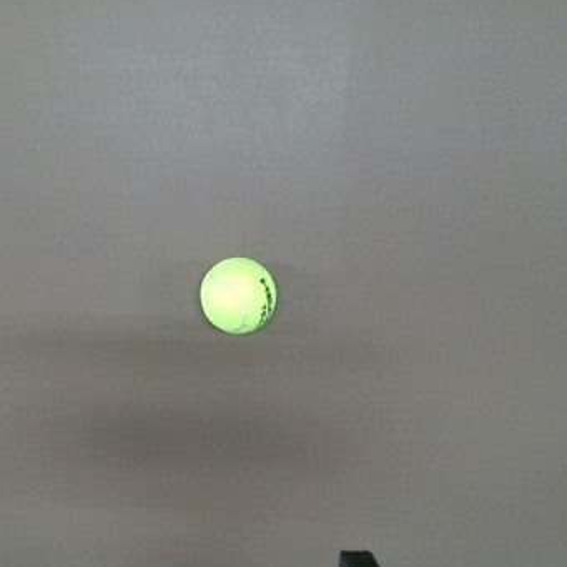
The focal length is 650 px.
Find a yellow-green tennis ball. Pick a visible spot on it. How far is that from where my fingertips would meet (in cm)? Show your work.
Where the fingertips would meet: at (150, 561), depth ≈ 16.4 cm
Yellow-green tennis ball: at (240, 293), depth ≈ 54.5 cm
Forward = object depth − fingertip depth = 54.5 − 16.4 = 38.1 cm
Right of the fingertips ≈ 5.2 cm
Down from the fingertips ≈ -8.3 cm
Total distance = √(forward² + right² + down²) = √(38.1² + 5.2² + (-8.3)²) = 39.3 cm
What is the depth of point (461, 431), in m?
0.613
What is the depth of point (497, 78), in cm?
54.8
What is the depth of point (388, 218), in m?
0.576
